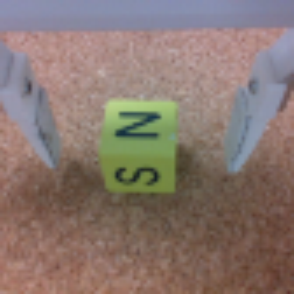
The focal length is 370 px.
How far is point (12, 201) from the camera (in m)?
0.189
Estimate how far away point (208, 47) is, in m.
0.256
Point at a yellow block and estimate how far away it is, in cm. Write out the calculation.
Position in the image: (138, 152)
Edge pixels: (99, 147), (173, 147)
Size in pixels = 173 - 99 = 74 px
Real size ≈ 3.3 cm
Depth = focal length × real size / size in pixels = 370 × 3.3 / 74 = 16.5 cm
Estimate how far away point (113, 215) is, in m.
0.182
